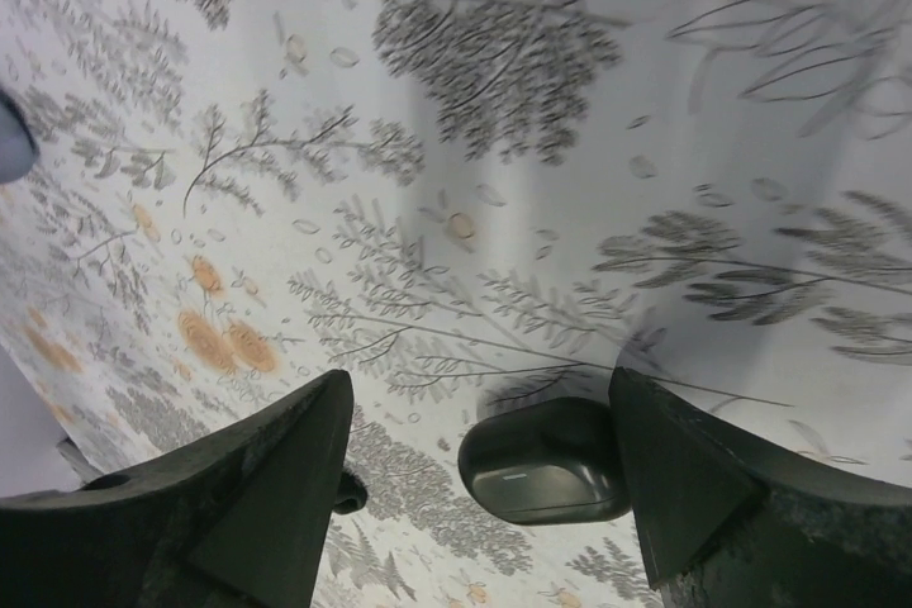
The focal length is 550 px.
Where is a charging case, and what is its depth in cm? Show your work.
Position in the image: (544, 460)
Edges: (527, 407), (552, 523)
Span in pixels = sqrt((552 - 527)^2 + (523 - 407)^2) = 119 px
Actual span: about 3.6 cm
Depth = focal length * actual span / span in pixels = 550 * 3.6 / 119 = 16.6 cm
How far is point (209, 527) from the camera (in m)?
0.072
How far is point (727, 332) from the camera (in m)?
0.127
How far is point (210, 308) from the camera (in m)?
0.255
